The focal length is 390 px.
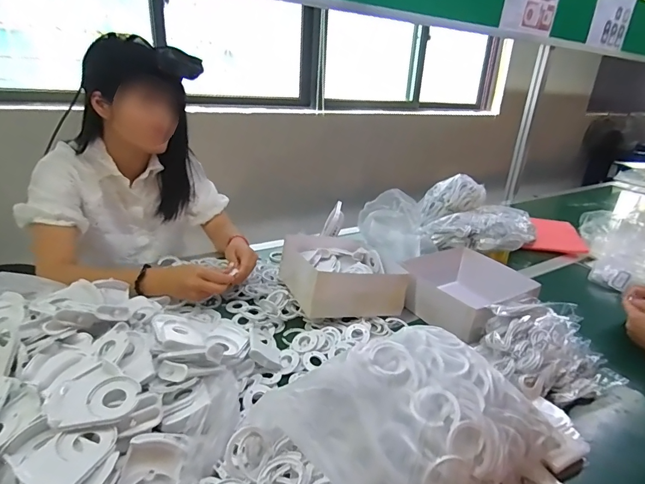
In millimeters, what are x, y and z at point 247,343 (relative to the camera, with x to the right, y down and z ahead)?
(-119, 163, 634)

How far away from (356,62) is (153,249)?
1500 mm

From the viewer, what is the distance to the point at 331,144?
2193mm

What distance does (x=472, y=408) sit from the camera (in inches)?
17.43

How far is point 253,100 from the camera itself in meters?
1.92

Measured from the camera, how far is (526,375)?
1.892ft

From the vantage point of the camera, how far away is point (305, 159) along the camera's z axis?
214.4cm

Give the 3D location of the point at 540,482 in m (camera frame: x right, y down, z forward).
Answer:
(0.274, 0.302, 0.488)

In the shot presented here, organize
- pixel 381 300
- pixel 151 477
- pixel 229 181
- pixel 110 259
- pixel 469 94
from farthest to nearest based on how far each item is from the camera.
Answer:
pixel 469 94
pixel 229 181
pixel 110 259
pixel 381 300
pixel 151 477

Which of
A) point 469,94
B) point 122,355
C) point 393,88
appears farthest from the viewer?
point 469,94

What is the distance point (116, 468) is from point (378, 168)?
2.24 m

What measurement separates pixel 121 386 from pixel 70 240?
54.4 cm

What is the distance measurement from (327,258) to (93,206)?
579 mm

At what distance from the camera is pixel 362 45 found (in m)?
2.02

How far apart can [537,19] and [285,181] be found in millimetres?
1298

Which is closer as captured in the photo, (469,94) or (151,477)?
(151,477)

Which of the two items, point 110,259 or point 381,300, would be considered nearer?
point 381,300

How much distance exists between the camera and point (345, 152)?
2.27 metres

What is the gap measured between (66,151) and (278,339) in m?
0.64

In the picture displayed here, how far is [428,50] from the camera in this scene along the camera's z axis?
2.31 metres

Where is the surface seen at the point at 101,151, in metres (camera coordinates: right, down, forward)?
(-0.521, -0.215, 0.946)

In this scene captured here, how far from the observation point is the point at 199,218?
1.10m

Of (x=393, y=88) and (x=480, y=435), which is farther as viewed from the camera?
(x=393, y=88)
